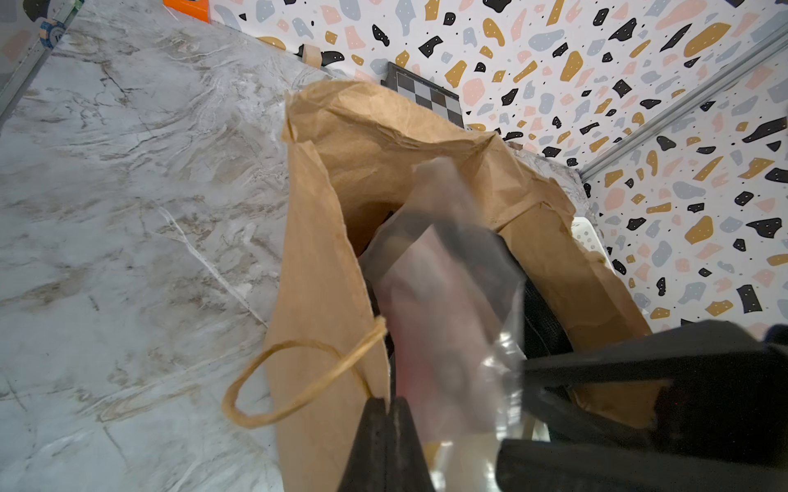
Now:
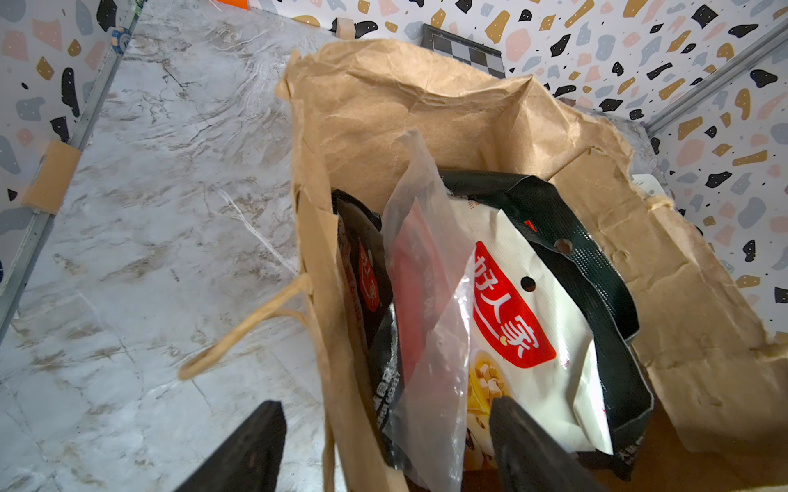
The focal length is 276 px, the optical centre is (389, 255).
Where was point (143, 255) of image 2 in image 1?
[53, 278]
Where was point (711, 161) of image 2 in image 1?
[630, 207]
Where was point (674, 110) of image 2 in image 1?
[601, 161]
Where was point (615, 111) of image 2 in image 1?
[555, 157]
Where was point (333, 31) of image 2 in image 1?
[299, 56]
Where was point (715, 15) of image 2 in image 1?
[630, 89]
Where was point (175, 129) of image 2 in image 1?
[111, 137]
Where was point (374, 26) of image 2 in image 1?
[341, 57]
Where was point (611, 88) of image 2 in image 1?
[551, 138]
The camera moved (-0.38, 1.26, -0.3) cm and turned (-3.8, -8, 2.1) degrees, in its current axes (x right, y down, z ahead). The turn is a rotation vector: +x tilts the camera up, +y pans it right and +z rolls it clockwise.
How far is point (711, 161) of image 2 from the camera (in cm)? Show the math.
In image 1: (630, 207)
Lens distortion: small
With the camera's turn undone = (630, 207) rotated by (3.8, 8, -2.1) degrees = (710, 168)
Parallax in y = 168 − 161 = 7 px, too small to triangulate
Estimated depth ≈ 65.9 cm
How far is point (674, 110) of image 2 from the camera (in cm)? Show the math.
In image 1: (601, 161)
Lens distortion: small, but non-square pixels can throw off triangulation
Estimated depth ≈ 71.7 cm
